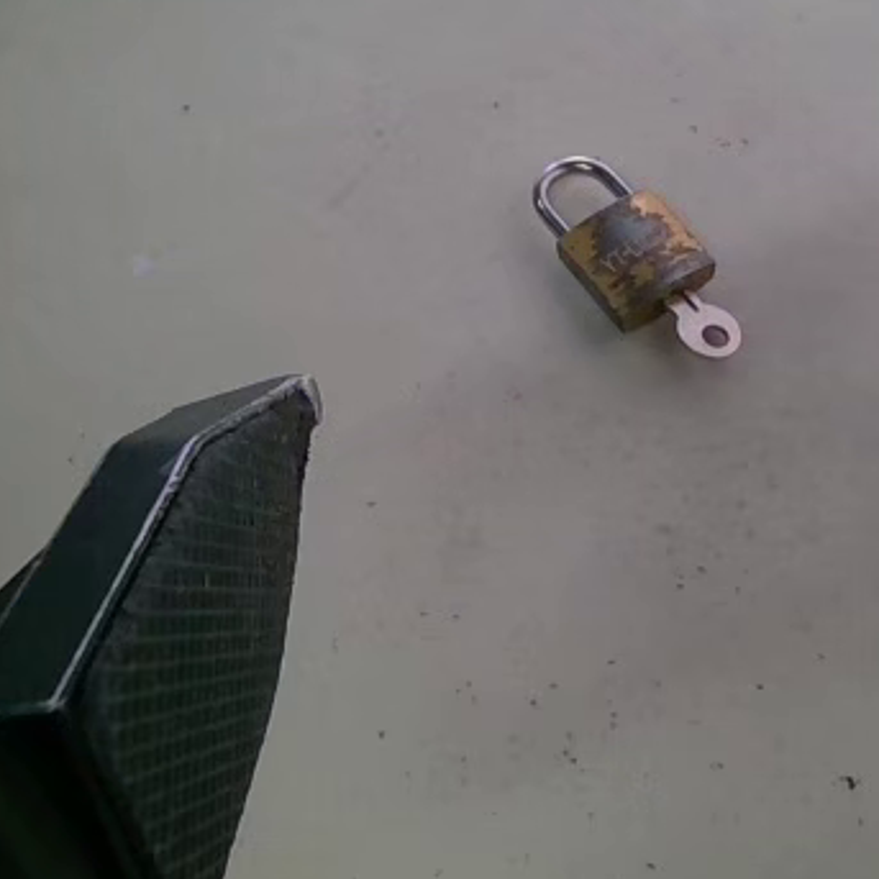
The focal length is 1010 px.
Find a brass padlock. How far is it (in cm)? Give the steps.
Location: (631, 252)
Edge pixels: (595, 297), (683, 222)
Span in the image = sqrt((683 - 595)^2 + (297 - 222)^2) = 116 px
Actual span ≈ 2.4 cm
Depth = focal length * actual span / span in the image = 1010 * 2.4 / 116 = 20.9 cm
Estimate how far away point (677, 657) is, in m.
0.174
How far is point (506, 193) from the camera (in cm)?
23.1
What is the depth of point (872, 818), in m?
0.147
